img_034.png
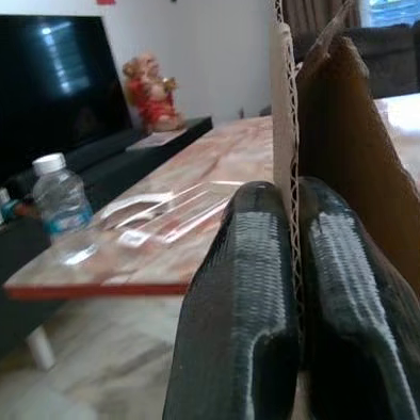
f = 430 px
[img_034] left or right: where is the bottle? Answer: left
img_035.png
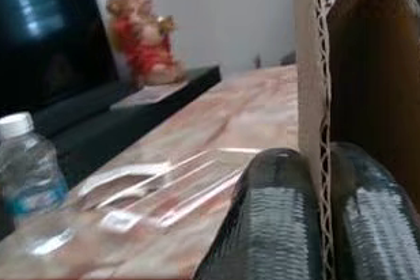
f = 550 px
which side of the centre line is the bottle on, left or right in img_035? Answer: left
